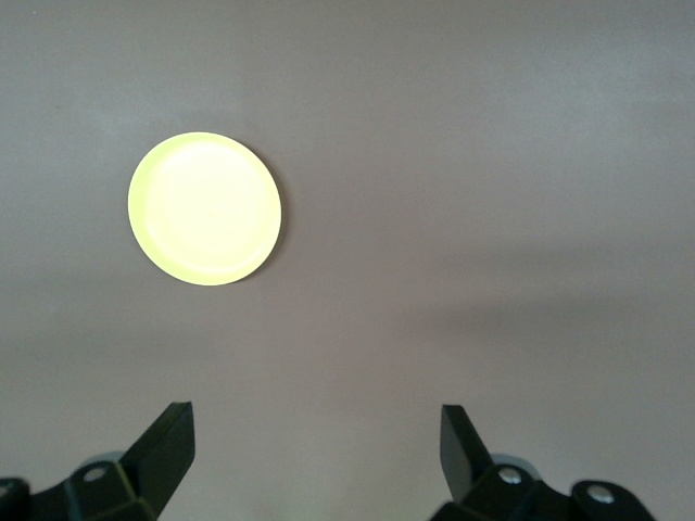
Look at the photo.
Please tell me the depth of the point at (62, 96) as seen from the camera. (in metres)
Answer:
It's about 0.497 metres away.
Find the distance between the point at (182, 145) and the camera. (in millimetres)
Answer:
504 millimetres.
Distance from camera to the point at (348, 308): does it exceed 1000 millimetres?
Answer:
No
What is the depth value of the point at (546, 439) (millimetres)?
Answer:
About 589 millimetres from the camera.
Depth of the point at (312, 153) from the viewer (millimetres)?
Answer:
Roughly 512 millimetres from the viewpoint.
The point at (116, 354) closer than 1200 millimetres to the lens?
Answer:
Yes
